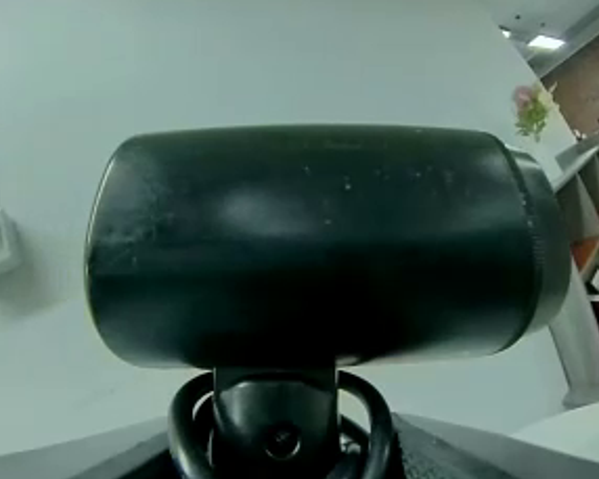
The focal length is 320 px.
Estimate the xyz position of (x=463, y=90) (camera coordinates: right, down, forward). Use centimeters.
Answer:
(52.8, -48.5, 91.1)

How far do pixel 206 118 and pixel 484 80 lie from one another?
101.3 centimetres

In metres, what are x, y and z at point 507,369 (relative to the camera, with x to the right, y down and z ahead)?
(0.495, 0.303, 0.634)

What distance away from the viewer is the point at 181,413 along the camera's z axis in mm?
88

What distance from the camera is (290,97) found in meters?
0.65

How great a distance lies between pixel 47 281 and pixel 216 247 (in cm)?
48.2

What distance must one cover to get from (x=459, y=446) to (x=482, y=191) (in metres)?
0.07

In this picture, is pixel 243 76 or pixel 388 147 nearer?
pixel 388 147

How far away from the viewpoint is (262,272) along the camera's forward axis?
0.07m

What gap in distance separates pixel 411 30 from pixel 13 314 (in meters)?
1.27

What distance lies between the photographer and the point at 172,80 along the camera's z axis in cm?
56.9

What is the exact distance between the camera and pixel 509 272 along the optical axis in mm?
75

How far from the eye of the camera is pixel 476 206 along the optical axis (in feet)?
0.26

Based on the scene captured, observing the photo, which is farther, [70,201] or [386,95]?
[386,95]

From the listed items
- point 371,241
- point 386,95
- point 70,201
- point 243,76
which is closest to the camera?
point 371,241

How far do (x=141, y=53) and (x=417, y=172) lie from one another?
0.70 m

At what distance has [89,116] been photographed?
0.49 m

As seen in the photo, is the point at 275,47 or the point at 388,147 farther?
the point at 275,47

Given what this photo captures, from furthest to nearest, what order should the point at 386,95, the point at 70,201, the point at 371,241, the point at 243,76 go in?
the point at 386,95 > the point at 243,76 > the point at 70,201 > the point at 371,241

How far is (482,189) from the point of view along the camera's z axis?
0.264 feet

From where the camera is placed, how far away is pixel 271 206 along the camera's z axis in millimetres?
76

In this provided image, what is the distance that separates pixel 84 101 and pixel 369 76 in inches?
25.67

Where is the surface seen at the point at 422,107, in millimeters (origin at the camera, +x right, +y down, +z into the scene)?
(330, -360, 797)
